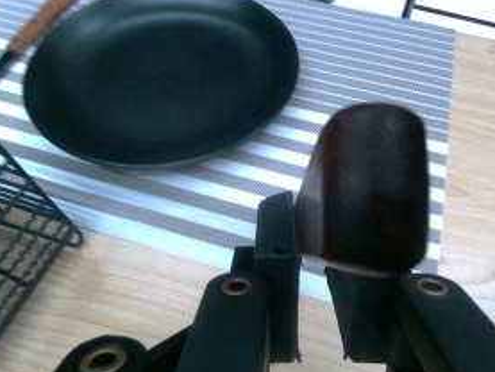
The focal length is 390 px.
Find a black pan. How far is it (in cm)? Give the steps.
Position in the image: (158, 76)
Endpoints: (24, 80), (295, 80)
Apparent size = 295 - 24 = 271 px
Actual size ≈ 20.7 cm
Depth = focal length · actual size / apparent size = 390 · 20.7 / 271 = 29.8 cm
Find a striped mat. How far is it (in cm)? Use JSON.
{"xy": [394, 76], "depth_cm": 33.9}
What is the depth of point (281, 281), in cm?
8.1
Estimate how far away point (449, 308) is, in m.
0.066
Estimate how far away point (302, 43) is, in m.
0.359
